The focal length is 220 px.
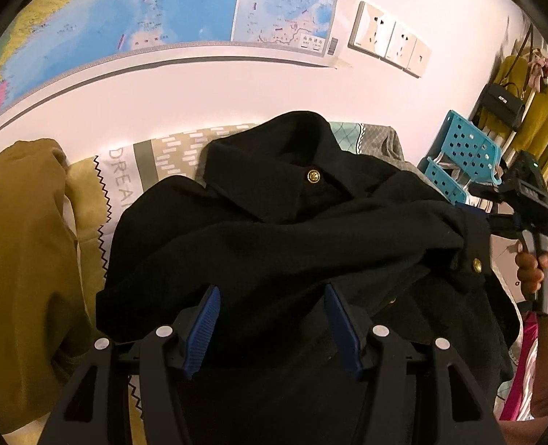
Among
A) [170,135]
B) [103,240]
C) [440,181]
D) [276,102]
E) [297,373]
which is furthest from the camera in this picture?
[440,181]

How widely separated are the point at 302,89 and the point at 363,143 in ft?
0.62

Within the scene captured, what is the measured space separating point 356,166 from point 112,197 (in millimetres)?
316

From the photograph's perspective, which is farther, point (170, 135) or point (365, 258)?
point (170, 135)

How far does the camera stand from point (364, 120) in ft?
1.29

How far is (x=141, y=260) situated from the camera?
0.502ft

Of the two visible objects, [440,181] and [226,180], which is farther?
[440,181]

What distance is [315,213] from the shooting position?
0.696 ft

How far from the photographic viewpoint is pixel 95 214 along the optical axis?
0.706 feet

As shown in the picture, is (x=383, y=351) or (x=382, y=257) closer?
(x=383, y=351)

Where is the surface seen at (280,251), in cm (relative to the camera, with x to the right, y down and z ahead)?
(0.4, 1.7, 13.3)

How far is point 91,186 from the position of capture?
20.3cm

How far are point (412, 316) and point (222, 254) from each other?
17.9 centimetres

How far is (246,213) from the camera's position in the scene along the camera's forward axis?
20.6 centimetres

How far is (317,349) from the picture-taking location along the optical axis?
0.12 metres

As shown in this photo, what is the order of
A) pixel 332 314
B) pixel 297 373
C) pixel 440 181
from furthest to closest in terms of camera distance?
pixel 440 181 > pixel 297 373 > pixel 332 314

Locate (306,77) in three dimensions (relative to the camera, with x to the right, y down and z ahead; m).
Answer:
(0.047, -0.208, 0.269)

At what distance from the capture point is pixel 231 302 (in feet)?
0.41

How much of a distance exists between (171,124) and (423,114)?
621 mm

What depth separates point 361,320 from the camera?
8.1 centimetres

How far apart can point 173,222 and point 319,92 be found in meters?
0.28

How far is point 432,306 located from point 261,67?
1.087ft

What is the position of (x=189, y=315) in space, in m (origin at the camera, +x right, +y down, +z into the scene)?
(-0.036, 0.040, 0.085)
